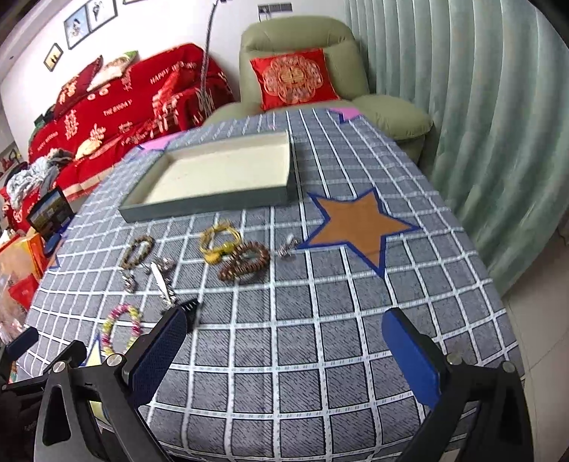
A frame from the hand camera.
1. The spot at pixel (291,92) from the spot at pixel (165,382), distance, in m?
1.230
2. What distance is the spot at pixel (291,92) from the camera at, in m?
1.035
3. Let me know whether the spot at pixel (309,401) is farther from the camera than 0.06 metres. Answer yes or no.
yes
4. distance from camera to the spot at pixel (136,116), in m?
1.359
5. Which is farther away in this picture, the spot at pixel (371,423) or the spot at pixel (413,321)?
spot at pixel (413,321)
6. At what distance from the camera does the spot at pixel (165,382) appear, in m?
0.162
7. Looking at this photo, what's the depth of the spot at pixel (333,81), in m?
1.089
